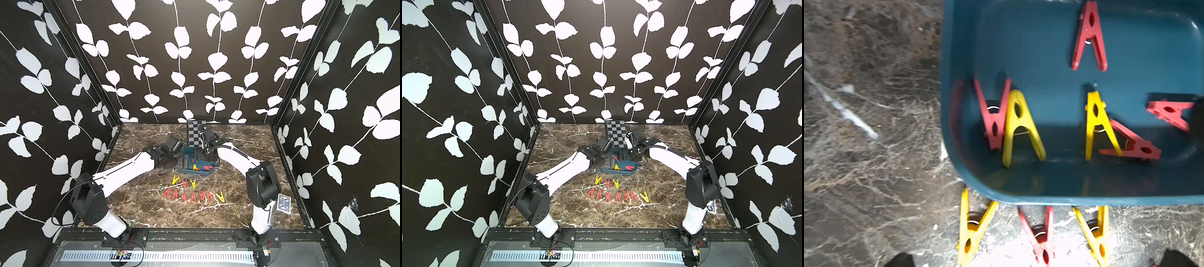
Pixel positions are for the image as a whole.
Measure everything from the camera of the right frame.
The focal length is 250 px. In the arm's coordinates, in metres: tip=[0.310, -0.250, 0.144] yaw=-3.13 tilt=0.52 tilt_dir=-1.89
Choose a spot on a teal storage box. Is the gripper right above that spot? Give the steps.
Teal storage box: at (953, 16)
Going straight down, the gripper lands at: (1016, 208)
Error right in the picture ≈ -0.037 m
Error up in the picture ≈ 0.108 m
Picture right, in the arm's axes = (cos(yaw), sin(yaw)) = (cos(-3.13), sin(-3.13)) = (-1.000, -0.012)
Picture up, in the arm's axes = (-sin(yaw), cos(yaw)) = (0.012, -1.000)
Move = error right × picture right + error up × picture up = -0.037 × (-1.000, -0.012) + 0.108 × (0.012, -1.000) = (0.038, -0.108) m
Goal = tip + move = (0.310, -0.250) + (0.038, -0.108) = (0.348, -0.358) m
Length of the move = √(0.038² + (-0.108)²) = 0.114 m
Lined up (within 0.02 m)? 0.114 ≥ 0.02, so no
